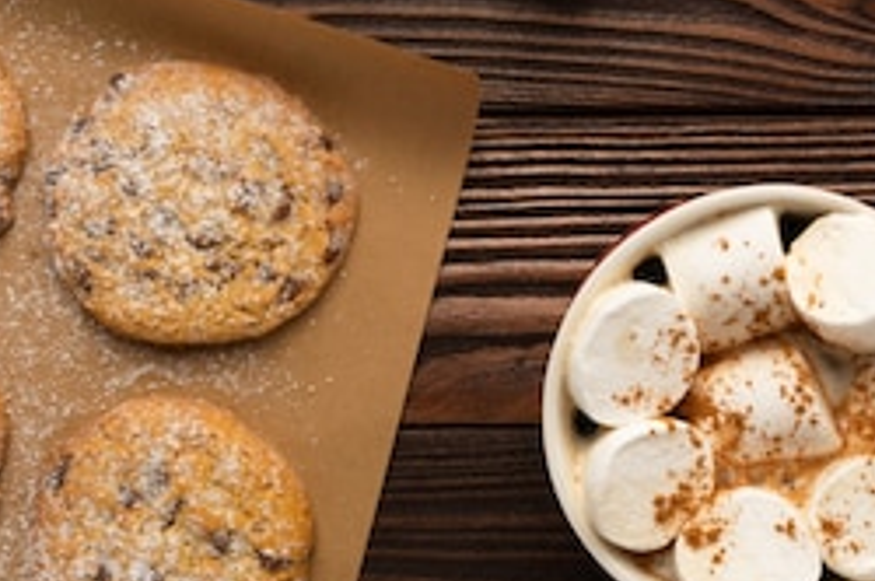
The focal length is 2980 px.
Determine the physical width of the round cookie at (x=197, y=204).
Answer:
I'd put it at 2.6 inches.
